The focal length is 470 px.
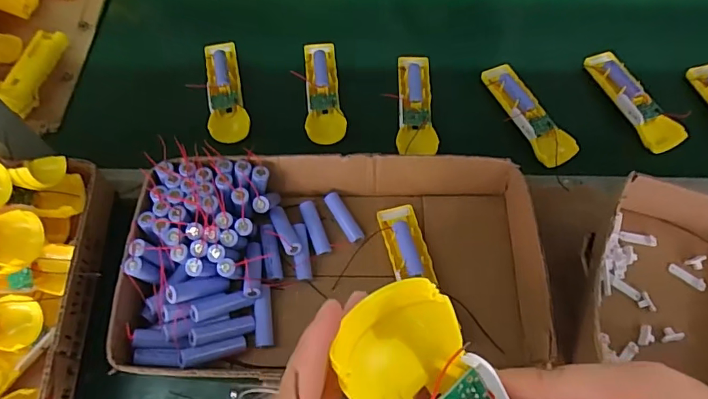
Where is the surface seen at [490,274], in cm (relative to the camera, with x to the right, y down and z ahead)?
(15.2, 8.4, 53.0)

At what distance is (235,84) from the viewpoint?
0.638 meters

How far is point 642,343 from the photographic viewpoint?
45.1cm

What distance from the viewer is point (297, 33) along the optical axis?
102.4cm

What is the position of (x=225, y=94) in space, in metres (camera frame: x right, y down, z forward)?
(-0.169, -0.138, 0.623)

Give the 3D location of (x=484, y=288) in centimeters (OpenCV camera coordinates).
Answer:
(14.4, 9.7, 52.1)

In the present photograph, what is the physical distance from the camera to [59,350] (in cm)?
43.1

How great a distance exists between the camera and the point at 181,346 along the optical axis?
18.03 inches

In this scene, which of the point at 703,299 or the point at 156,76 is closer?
the point at 703,299

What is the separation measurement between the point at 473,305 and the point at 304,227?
0.675ft

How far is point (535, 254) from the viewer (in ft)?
1.557

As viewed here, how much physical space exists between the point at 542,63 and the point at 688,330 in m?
0.423

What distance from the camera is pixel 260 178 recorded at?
52.0 cm

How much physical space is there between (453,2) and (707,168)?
1.968ft

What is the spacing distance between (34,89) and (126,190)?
18.8cm

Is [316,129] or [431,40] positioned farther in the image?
[431,40]

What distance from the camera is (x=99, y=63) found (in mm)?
718

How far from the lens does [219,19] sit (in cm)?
93.0

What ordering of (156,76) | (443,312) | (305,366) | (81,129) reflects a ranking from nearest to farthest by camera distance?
(305,366)
(443,312)
(81,129)
(156,76)

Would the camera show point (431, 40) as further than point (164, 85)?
Yes

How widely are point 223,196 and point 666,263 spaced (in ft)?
1.535

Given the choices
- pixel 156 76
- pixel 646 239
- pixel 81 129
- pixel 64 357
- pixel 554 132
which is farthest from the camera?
pixel 156 76

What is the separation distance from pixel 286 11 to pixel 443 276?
0.717 metres
